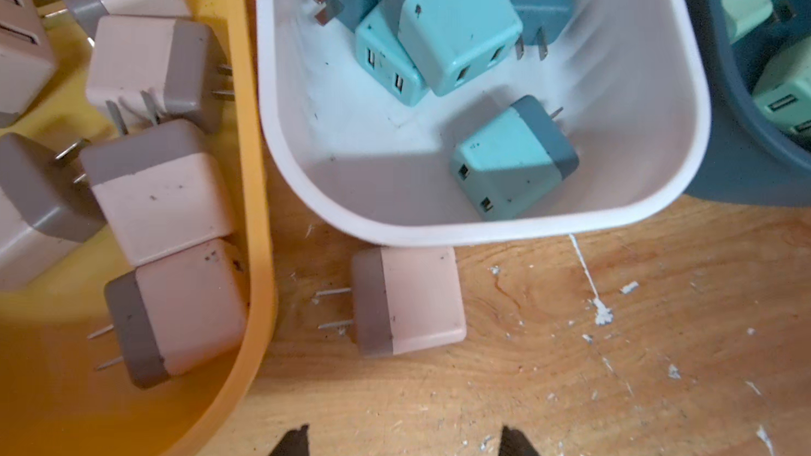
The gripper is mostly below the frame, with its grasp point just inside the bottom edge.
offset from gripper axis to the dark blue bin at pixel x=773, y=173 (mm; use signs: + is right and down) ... 152, -43
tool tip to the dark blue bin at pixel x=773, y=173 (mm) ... 178
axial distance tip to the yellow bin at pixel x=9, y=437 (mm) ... 35
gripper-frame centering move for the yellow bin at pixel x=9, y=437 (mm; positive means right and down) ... -155, 44
